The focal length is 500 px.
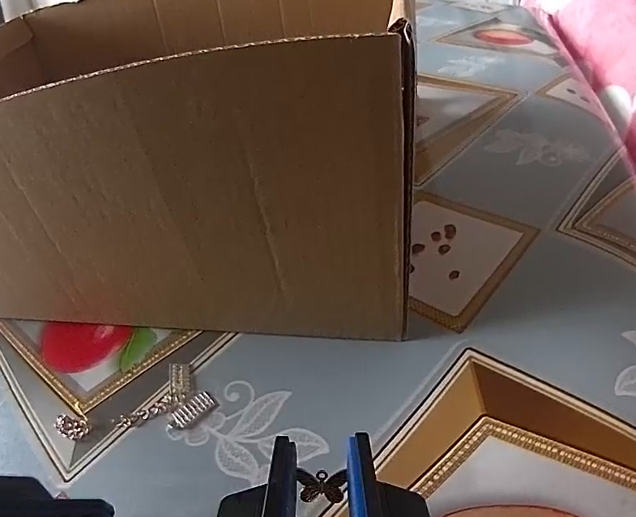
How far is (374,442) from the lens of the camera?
150 millimetres

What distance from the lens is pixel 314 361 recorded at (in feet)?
0.580

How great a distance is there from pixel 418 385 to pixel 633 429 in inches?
2.93

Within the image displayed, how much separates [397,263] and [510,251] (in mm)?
74

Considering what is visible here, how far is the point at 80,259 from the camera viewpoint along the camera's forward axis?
0.173 metres

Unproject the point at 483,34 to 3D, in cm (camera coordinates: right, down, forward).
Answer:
(15.3, -21.9, 42.5)

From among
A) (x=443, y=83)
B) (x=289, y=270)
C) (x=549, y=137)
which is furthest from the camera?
(x=443, y=83)

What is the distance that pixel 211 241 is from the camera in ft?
0.512

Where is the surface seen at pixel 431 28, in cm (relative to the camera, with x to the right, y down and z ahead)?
(10.9, -23.1, 45.0)

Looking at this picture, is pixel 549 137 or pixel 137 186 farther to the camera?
pixel 549 137

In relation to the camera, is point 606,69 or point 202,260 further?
point 606,69

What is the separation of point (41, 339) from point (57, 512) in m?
0.108

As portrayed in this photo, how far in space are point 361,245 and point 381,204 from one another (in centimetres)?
1.6

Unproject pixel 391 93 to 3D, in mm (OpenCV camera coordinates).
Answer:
(17, -39, 112)

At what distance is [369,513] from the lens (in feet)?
0.270

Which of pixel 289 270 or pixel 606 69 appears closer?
pixel 289 270

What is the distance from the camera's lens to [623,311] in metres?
0.162

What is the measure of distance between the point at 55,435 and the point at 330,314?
0.384 ft

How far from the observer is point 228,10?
0.306 m

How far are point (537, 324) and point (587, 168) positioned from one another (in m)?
0.118

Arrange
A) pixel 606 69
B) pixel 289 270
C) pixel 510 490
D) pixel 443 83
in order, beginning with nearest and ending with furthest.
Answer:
pixel 510 490, pixel 289 270, pixel 443 83, pixel 606 69

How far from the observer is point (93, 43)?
1.079 feet

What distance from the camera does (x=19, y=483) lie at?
12.2 centimetres
